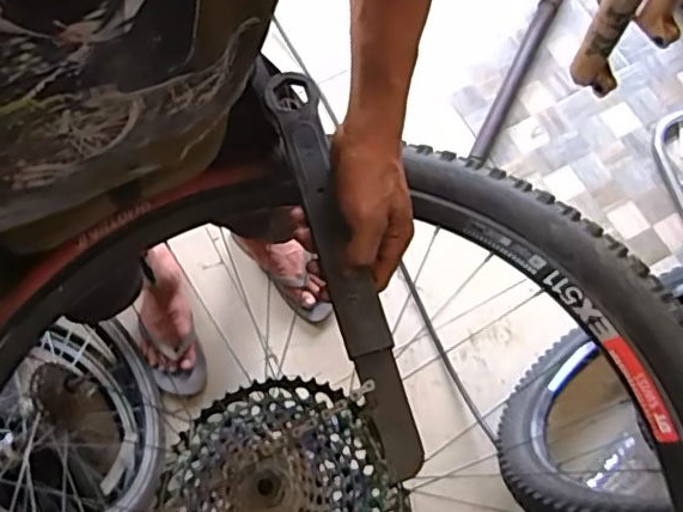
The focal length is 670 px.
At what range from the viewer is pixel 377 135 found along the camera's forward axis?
494 mm

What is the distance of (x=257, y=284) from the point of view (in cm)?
135.7

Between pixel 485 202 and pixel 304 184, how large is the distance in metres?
0.187

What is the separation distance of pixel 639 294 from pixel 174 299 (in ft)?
2.966

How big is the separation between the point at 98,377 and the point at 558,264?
90.6 cm

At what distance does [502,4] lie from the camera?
1601mm

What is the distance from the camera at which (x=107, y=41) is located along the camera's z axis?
0.282m

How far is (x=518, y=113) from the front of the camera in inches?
58.83

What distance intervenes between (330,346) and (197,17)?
105.0cm

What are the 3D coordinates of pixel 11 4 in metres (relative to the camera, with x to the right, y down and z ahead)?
(-0.119, -0.091, 0.239)

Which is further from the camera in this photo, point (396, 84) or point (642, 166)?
point (642, 166)

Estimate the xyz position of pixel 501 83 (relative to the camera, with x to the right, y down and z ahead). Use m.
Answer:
(0.357, -0.385, 1.516)

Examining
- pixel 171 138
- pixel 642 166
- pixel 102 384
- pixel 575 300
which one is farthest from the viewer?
pixel 642 166

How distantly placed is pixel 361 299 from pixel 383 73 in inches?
6.69

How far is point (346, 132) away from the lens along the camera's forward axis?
51.8 cm

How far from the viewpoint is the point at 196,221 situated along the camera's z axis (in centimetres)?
69.6

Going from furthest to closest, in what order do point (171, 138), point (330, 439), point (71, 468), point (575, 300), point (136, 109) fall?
point (71, 468)
point (575, 300)
point (330, 439)
point (171, 138)
point (136, 109)

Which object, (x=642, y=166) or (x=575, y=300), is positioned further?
(x=642, y=166)

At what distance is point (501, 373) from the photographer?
4.269ft

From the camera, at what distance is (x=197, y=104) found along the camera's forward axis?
393 mm

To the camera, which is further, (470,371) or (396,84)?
(470,371)

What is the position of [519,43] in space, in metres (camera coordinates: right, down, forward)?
(0.404, -0.482, 1.546)

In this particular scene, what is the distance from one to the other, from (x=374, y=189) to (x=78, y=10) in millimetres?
268
